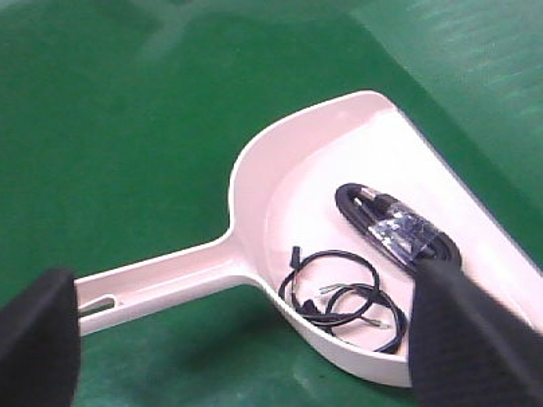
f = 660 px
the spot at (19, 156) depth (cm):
57.0
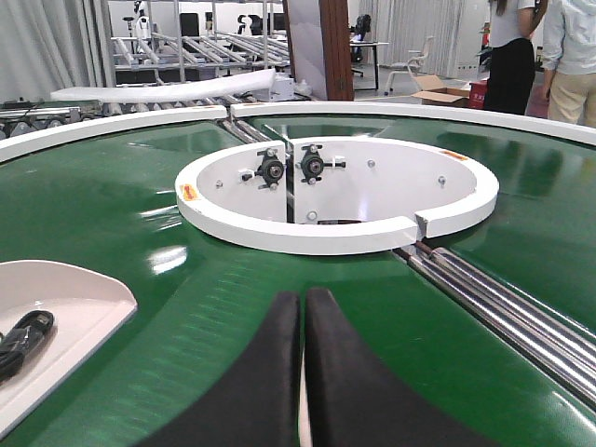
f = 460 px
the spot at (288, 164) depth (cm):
115.4
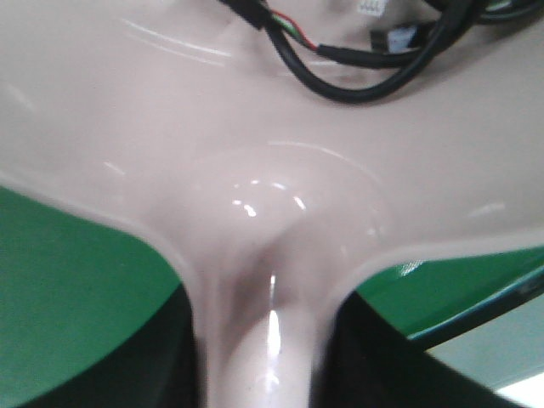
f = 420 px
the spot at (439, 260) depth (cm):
19.4
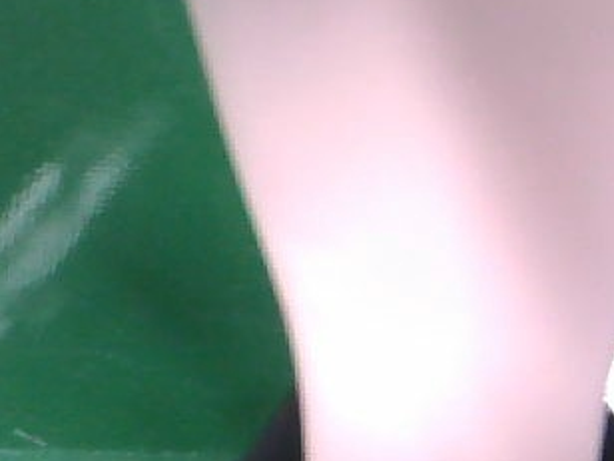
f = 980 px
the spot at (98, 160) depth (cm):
15.1
